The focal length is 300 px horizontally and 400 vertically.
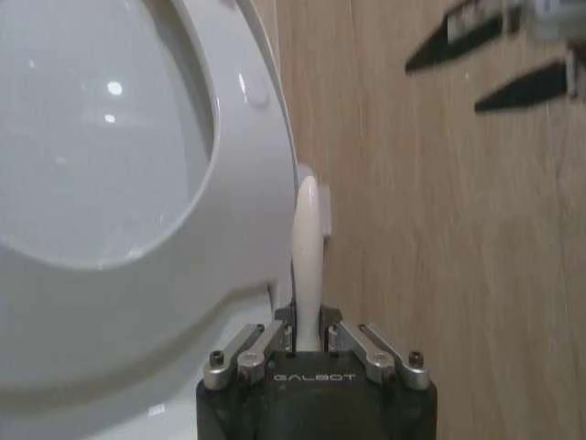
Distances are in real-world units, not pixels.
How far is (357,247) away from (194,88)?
407mm

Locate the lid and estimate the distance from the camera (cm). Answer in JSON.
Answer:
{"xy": [136, 138], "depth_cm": 30.8}

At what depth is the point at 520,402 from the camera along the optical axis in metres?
0.414

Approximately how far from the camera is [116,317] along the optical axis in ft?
0.739

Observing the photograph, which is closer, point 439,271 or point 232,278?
point 232,278

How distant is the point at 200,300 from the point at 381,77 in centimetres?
47.4

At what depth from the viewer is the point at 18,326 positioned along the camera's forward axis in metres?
0.190

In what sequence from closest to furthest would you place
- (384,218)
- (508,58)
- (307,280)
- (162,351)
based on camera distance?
(307,280) < (162,351) < (508,58) < (384,218)

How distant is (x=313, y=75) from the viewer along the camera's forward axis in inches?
28.06

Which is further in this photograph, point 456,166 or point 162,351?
point 456,166

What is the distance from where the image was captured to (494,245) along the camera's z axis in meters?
0.431

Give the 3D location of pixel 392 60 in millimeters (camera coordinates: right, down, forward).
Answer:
(180, -233, 548)

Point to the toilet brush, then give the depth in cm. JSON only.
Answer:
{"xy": [308, 247], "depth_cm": 18.1}

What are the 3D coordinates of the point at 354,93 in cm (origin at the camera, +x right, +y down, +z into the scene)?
(12.3, -20.9, 61.8)

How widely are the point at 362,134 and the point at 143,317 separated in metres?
0.495

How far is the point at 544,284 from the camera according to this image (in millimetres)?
389

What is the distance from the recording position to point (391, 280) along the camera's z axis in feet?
1.866

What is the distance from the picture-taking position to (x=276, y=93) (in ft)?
1.112

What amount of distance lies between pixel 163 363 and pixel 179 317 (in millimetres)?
36
